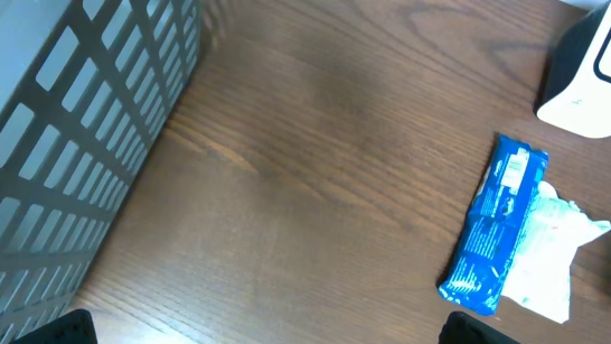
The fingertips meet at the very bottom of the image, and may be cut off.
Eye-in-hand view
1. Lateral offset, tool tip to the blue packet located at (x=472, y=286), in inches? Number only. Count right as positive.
+8.2
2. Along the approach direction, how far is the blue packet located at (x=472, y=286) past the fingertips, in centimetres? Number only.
21.8
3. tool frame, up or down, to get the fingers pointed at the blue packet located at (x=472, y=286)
down
